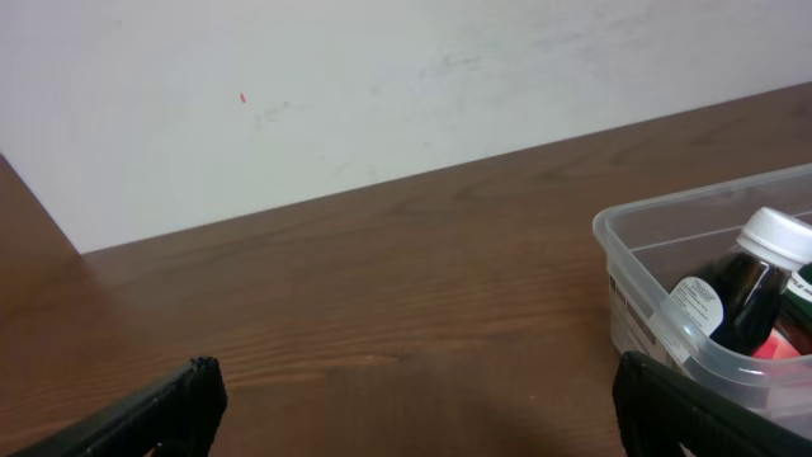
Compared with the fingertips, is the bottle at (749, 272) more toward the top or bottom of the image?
The bottle at (749, 272) is nearer the top of the image than the fingertips.
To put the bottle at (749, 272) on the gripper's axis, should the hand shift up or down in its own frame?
The gripper should go down.
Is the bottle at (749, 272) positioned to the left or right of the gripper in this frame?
Right, judging by the image.
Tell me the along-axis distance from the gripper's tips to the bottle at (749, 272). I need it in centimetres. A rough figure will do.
The bottle at (749, 272) is 10 cm ahead.
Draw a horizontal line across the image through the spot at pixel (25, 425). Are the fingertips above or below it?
In the image, the fingertips are above the spot at pixel (25, 425).
